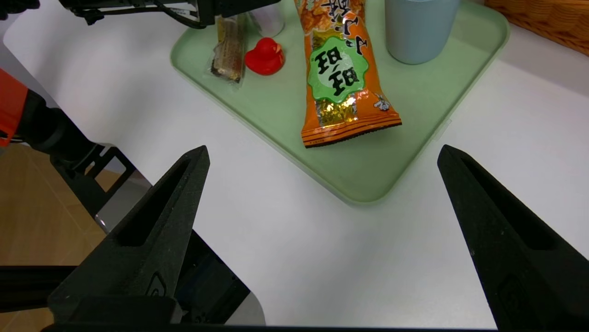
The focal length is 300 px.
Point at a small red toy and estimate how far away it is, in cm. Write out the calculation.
Location: (264, 58)
Endpoints: (253, 70), (280, 44)
Size in pixels = √((280 − 253)² + (70 − 44)²) = 37 px
True size ≈ 4.7 cm
Distance = focal length × true size ÷ size in pixels = 300 × 4.7 ÷ 37 = 38.1 cm
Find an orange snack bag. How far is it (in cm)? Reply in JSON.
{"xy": [350, 111], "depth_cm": 32.1}
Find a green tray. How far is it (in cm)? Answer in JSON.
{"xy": [356, 166], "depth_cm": 33.4}
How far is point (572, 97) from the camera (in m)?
0.30
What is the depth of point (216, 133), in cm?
39.9
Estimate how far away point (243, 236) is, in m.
0.35
